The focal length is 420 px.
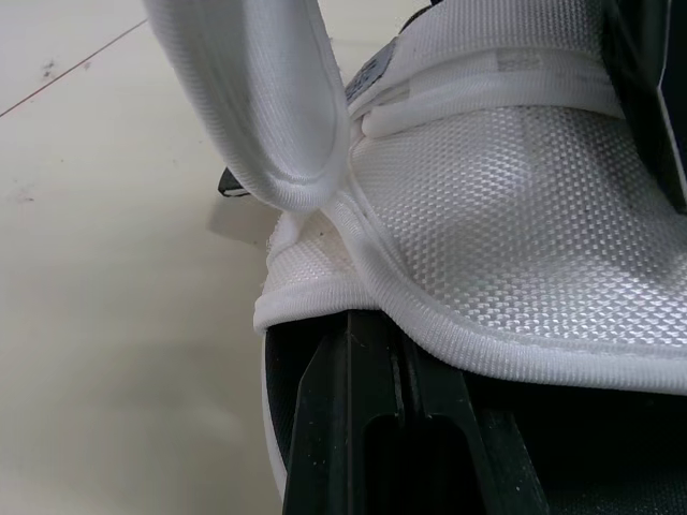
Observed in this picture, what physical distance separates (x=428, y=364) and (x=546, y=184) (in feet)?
0.121

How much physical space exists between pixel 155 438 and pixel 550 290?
10.7 cm

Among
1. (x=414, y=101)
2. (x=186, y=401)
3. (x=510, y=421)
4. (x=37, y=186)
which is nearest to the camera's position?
(x=510, y=421)

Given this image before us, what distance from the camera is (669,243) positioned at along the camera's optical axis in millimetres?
66

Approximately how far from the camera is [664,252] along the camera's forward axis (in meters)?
0.066

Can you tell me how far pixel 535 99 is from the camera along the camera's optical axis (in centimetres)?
7.7

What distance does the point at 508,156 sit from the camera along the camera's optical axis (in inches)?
2.93

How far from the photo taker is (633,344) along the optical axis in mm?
61

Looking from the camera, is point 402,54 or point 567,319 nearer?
point 567,319

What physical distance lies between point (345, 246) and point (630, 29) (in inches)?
2.29

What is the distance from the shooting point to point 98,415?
0.120 m

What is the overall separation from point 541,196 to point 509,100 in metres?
0.021

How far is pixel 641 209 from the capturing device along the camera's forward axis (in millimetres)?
69

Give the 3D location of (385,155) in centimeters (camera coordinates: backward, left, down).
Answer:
(-8.8, -0.9, -2.1)

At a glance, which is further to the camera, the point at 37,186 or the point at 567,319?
the point at 37,186

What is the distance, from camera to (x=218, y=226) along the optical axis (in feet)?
0.546

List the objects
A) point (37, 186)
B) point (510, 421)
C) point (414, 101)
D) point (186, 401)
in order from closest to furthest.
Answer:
point (510, 421)
point (414, 101)
point (186, 401)
point (37, 186)

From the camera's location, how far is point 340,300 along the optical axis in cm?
7.5

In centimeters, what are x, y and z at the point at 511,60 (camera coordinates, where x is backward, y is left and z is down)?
(-7.9, -3.2, -3.7)

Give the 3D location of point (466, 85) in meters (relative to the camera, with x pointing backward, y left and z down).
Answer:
(-0.081, -0.024, -0.034)

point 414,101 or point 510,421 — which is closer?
point 510,421

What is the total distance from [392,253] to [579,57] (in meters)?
0.050
